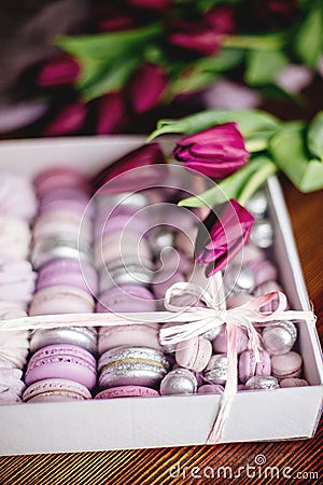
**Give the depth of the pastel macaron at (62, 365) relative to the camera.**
0.70 m.

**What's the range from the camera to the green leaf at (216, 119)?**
0.81 m.

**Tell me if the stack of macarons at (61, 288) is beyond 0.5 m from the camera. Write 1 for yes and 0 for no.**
1

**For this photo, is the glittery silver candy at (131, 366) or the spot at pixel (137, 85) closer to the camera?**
The glittery silver candy at (131, 366).

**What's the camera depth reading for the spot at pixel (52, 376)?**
0.70 m.

